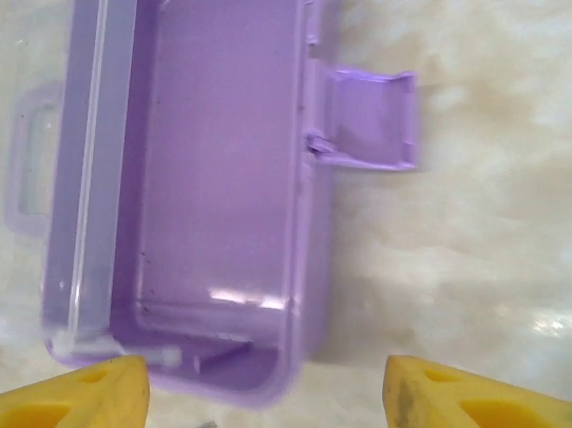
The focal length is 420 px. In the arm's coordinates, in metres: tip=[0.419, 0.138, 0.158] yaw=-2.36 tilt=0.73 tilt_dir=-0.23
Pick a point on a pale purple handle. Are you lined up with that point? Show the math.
Pale purple handle: pixel (43, 98)
Going straight down, the gripper lands at: (380, 322)
Offset right in the image ≈ -0.276 m
Offset up in the image ≈ 0.181 m
Image right, in the arm's axes = (cos(yaw), sin(yaw)) = (cos(-2.36), sin(-2.36)) = (-0.710, -0.704)
Image up, in the arm's axes = (-sin(yaw), cos(yaw)) = (0.704, -0.710)
Move = offset right × image right + offset up × image up = -0.276 × (-0.710, -0.704) + 0.181 × (0.704, -0.710) = (0.323, 0.066) m
Target = tip + move = (0.419, 0.138) + (0.323, 0.066) = (0.742, 0.204) m
Distance to move = √(0.323² + 0.066²) = 0.330 m
Lined up (within 0.02 m)? 0.330 ≥ 0.02, so no
